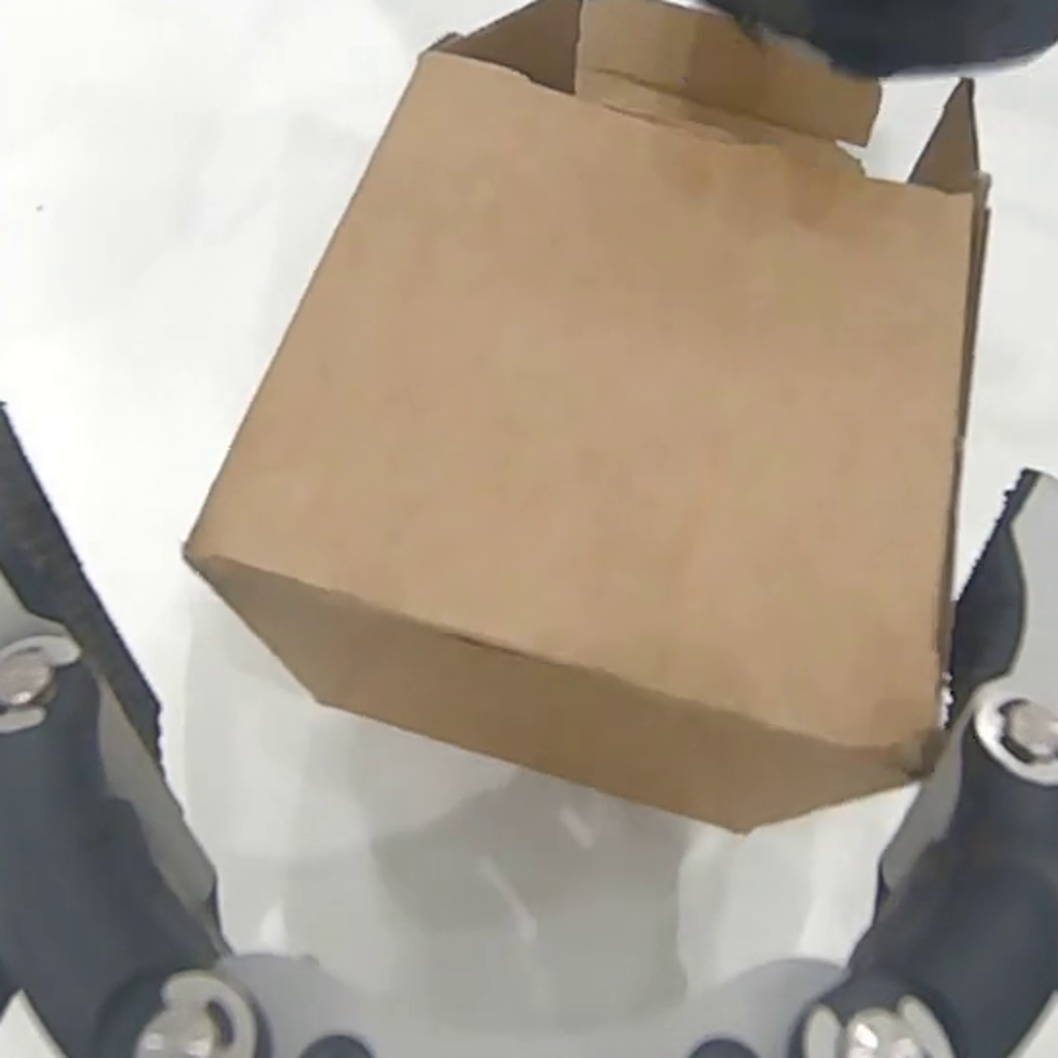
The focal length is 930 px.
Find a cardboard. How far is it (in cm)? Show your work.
Position in the image: (589, 470)
Edges: (304, 301), (955, 489)
Apparent span = sqrt((955 - 304)**2 + (489 - 301)**2) = 678 px
True span ~ 7.9 cm
Depth = focal length * true span / apparent span = 930 * 7.9 / 678 = 10.8 cm
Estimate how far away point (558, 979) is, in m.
0.149
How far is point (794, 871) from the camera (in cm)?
15.9
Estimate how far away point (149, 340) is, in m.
0.200
